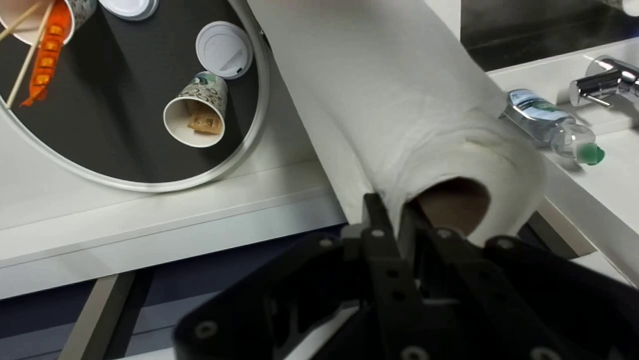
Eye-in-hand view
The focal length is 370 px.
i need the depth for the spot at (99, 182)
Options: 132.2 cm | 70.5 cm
70.5 cm
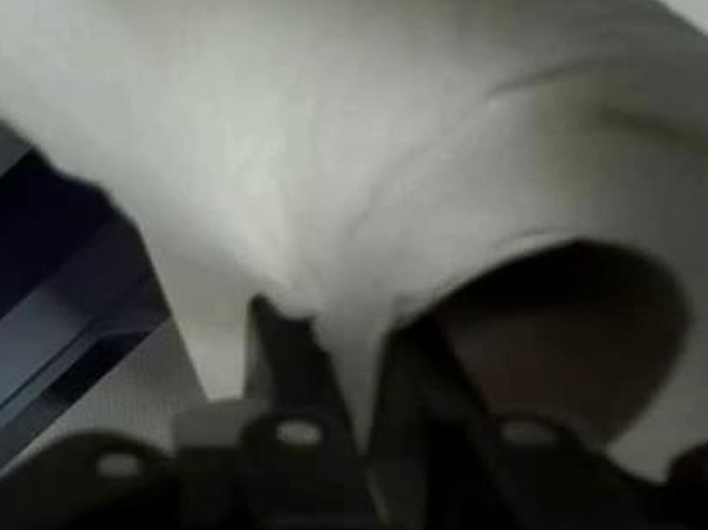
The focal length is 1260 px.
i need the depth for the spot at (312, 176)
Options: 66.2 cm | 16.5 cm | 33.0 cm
16.5 cm
